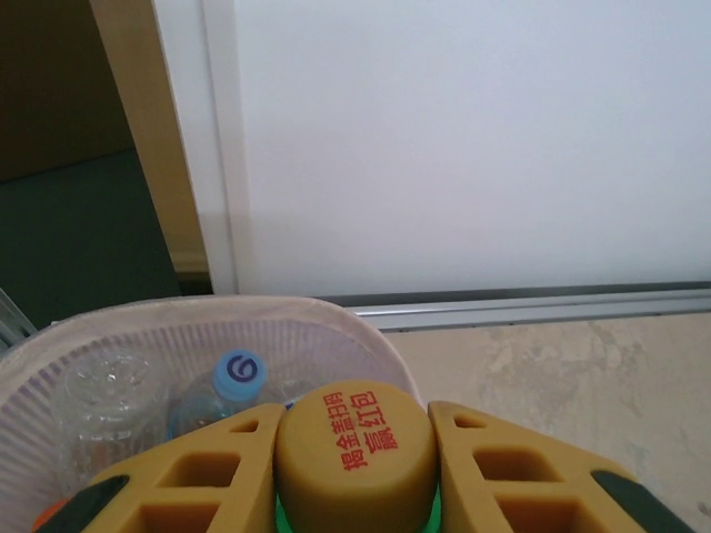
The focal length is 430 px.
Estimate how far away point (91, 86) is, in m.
1.577
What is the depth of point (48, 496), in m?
0.255
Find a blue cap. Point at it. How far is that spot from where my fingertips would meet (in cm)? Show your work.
Where the fingertips would meet: at (354, 421), depth ≈ 9.4 cm
Blue cap: at (240, 371), depth ≈ 27.6 cm
Forward = object depth - fingertip depth = 27.6 - 9.4 = 18.2 cm
Right of the fingertips ≈ -7.1 cm
Down from the fingertips ≈ 3.4 cm
Distance = √(forward² + right² + down²) = √(18.2² + (-7.1)² + 3.4²) = 19.8 cm
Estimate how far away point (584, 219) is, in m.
0.634
